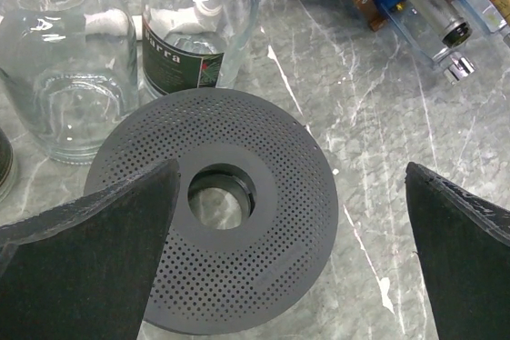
Q: Is the list [the wine bottle at column 55, row 26, the grey perforated disc] already sorted by image x from smallest to largest, with x growing rightward? Return JSON.
A: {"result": "yes"}
Q: If a right-to-left scan line sweeps across the photo, does it pass the gripper before or after the wine bottle at column 55, row 26? Return JSON.
A: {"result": "before"}
